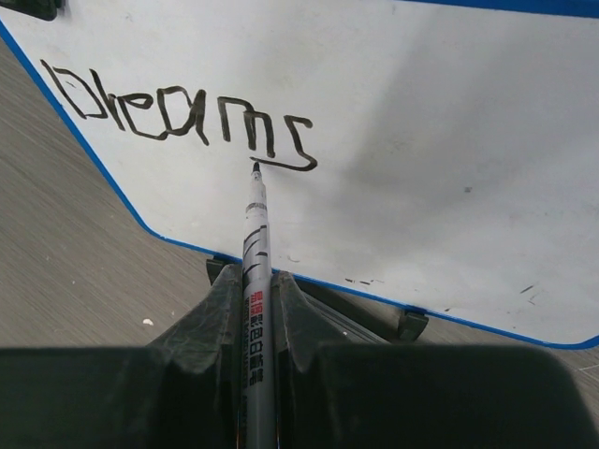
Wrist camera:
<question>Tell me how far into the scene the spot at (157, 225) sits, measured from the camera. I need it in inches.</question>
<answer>11.2 in</answer>
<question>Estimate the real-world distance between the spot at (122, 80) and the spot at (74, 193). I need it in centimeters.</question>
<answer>22.8 cm</answer>
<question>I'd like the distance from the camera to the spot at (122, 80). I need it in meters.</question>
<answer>0.161 m</answer>
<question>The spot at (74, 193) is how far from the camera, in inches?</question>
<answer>13.6 in</answer>
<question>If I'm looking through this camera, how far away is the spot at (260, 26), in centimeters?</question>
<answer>12.3 cm</answer>
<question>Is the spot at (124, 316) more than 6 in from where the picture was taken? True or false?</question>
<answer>True</answer>
